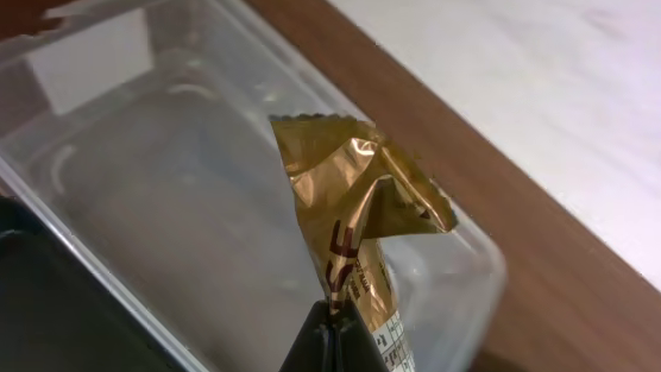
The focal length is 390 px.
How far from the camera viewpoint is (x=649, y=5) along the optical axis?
0.981 feet

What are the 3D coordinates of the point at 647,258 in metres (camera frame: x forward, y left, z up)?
(0.439, -0.371, -0.085)

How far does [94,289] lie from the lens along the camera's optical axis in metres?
0.27

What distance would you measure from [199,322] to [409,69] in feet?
1.17

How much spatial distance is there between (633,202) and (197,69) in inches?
18.62

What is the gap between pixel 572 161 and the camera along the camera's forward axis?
418 millimetres

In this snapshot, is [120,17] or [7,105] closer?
[7,105]

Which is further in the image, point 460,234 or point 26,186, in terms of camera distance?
point 460,234

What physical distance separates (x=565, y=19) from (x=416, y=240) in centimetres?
24.0

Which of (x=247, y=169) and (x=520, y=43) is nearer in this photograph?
(x=247, y=169)

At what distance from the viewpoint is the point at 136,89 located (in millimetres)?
333

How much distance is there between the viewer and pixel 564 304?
40.2 centimetres

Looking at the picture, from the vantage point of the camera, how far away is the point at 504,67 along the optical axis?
397mm

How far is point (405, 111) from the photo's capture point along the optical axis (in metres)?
0.44

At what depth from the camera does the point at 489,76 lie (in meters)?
0.41

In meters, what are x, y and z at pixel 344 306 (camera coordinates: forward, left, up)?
(0.087, -0.003, -0.027)

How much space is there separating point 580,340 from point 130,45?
1.646 ft
